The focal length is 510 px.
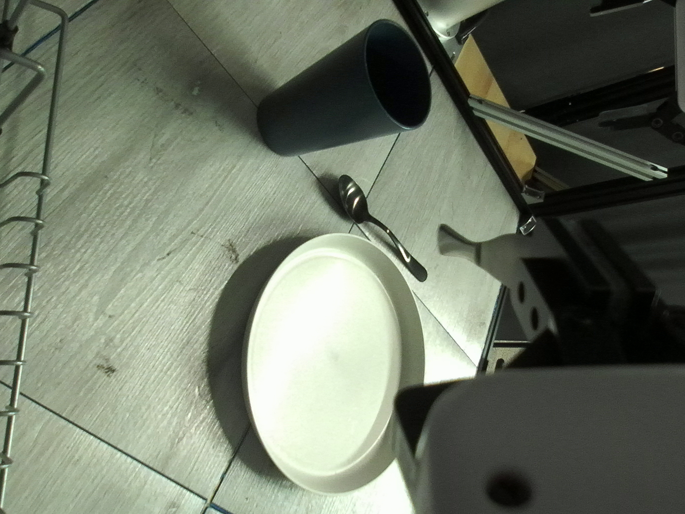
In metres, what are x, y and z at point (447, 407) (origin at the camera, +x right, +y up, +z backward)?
(0.016, -0.023, -0.077)

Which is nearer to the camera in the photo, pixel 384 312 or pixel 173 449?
pixel 173 449

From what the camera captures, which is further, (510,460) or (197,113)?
(197,113)

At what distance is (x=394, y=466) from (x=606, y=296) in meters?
0.514

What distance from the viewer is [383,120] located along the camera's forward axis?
40.2 centimetres

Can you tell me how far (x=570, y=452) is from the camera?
6.8 centimetres

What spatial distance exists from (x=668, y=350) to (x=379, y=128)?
33.4 cm

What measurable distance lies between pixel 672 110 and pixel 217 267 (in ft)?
1.358

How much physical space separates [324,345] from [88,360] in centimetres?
22.5

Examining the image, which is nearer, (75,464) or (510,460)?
(510,460)

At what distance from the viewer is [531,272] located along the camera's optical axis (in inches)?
5.41

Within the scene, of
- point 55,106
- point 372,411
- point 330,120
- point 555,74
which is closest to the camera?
point 55,106

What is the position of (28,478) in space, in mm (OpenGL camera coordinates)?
(-197, -140, -330)

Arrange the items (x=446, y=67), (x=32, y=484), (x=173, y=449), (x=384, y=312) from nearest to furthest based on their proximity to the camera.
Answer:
(x=32, y=484) → (x=173, y=449) → (x=384, y=312) → (x=446, y=67)

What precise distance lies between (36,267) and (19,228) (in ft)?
0.113

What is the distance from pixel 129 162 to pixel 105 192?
1.25 inches

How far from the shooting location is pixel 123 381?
14.93 inches

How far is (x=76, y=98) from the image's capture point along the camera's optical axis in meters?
0.381

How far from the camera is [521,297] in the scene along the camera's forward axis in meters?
0.146

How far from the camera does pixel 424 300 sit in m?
0.659

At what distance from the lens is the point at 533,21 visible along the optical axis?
3.005 feet

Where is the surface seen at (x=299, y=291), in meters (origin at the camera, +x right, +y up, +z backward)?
(-0.041, -0.033, -0.506)

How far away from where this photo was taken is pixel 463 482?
0.219 ft
